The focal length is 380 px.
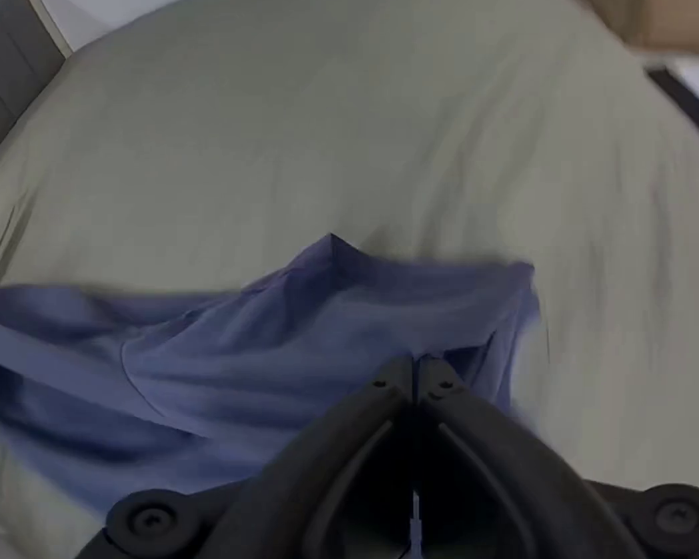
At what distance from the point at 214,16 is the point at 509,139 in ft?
2.24

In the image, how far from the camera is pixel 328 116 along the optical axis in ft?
1.16

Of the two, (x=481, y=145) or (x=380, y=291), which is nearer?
(x=380, y=291)

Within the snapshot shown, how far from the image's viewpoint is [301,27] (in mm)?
478

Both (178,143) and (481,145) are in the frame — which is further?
(178,143)

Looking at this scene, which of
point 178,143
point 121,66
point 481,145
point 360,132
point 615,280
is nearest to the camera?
point 615,280

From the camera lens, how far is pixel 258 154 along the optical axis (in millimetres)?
352

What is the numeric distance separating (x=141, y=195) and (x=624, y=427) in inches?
18.62

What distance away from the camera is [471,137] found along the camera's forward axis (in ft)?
0.96

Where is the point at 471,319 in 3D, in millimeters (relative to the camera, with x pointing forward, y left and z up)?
(216, -71, -25)

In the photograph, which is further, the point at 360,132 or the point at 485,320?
the point at 360,132

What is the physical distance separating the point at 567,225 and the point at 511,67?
204 millimetres

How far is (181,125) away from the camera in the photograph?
42.4 cm

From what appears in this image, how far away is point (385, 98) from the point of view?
0.34 m

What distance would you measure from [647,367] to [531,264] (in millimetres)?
104

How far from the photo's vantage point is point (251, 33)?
514 millimetres

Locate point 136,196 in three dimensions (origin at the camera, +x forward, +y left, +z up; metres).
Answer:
(0.381, 0.242, 0.081)

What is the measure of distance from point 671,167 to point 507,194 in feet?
0.51

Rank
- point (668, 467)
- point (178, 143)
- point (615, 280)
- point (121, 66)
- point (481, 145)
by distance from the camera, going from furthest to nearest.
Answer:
point (121, 66) > point (178, 143) > point (481, 145) > point (615, 280) > point (668, 467)

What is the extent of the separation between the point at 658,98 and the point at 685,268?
19.9cm

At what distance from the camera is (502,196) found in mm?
259

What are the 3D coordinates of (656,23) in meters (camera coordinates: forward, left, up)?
(0.267, -0.356, 0.287)

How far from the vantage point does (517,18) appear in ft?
1.20
